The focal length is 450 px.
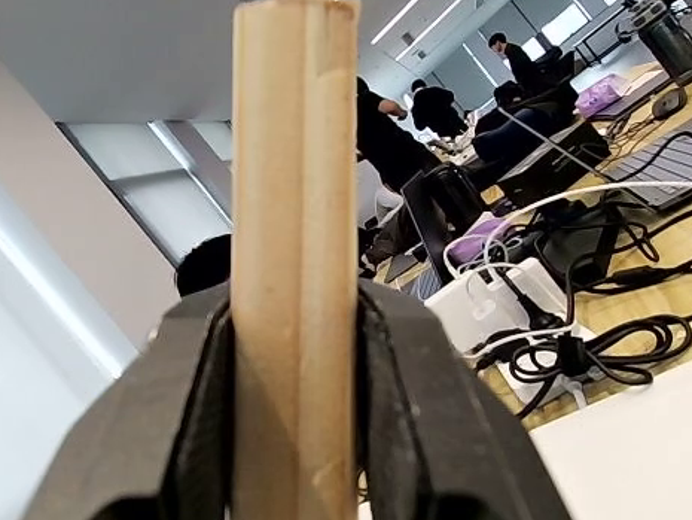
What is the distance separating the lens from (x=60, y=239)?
5.351ft

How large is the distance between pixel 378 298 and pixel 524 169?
1.125 m

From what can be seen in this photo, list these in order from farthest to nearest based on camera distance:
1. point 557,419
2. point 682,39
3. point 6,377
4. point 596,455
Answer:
point 6,377 → point 682,39 → point 557,419 → point 596,455

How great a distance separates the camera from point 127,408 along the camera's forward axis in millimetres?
59

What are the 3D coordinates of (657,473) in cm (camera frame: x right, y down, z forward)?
(19.2, 13.3, 30.2)

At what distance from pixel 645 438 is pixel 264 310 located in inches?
13.85

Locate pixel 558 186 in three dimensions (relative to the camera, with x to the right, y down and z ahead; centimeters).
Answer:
(47.7, -16.5, 108.4)

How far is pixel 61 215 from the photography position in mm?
1699

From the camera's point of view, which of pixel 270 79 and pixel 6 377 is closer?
pixel 270 79

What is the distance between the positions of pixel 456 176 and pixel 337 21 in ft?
3.540

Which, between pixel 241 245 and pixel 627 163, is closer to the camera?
pixel 241 245

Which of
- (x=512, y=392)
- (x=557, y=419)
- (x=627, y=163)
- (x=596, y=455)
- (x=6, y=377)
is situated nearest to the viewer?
(x=596, y=455)

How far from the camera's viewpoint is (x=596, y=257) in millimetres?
605

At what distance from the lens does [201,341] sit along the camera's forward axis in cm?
7.1

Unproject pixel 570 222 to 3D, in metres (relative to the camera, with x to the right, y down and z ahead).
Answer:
(0.349, -0.058, 0.754)

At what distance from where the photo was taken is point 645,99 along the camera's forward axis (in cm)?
129.4

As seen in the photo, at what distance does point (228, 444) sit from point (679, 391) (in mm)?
379

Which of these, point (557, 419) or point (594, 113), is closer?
point (557, 419)

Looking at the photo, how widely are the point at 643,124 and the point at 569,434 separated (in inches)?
39.38

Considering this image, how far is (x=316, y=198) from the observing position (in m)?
0.078

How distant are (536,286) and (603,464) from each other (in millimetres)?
208

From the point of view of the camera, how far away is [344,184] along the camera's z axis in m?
0.080

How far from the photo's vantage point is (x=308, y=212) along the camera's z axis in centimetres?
7.8
